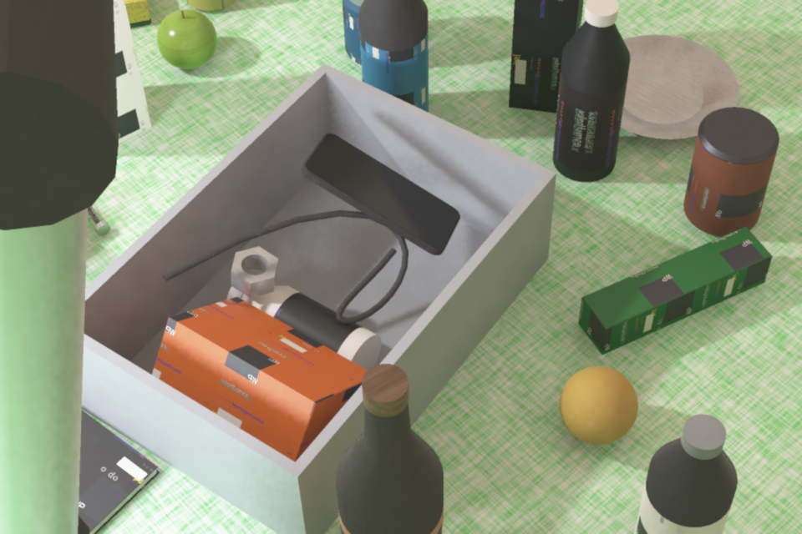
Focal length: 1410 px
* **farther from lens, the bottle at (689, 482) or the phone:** the phone
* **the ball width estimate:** 0.065 metres
